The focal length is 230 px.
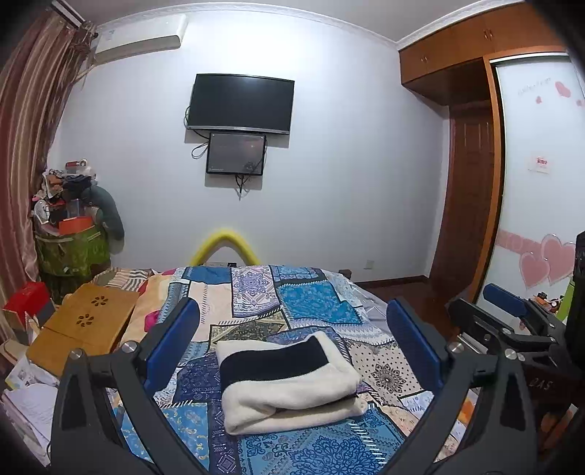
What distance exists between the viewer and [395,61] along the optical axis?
1559 mm

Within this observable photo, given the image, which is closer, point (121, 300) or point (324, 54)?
point (121, 300)

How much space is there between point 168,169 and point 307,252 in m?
1.283

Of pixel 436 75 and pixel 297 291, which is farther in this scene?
pixel 436 75

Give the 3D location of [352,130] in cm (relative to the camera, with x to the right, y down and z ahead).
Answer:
(49.1, -86.7, 167.0)

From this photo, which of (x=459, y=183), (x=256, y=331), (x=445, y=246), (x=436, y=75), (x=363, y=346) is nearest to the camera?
(x=363, y=346)

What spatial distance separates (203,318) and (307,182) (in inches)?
51.06

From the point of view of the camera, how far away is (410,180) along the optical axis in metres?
1.933

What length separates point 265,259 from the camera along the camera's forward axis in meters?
1.774

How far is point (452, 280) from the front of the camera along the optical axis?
1.866 meters

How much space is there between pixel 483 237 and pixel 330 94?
1847mm

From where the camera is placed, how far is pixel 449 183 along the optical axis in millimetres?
1928

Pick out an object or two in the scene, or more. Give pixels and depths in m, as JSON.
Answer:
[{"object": "folded cream garment", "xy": [289, 387], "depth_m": 0.280}, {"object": "patchwork bedspread", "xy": [314, 303], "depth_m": 0.805}]

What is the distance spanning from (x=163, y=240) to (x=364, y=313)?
1.487m

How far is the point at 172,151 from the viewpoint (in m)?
1.382

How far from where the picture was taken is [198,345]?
21.74 inches

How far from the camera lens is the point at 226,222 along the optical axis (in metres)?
1.620

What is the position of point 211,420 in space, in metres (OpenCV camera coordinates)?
(-0.144, 0.324, 0.276)
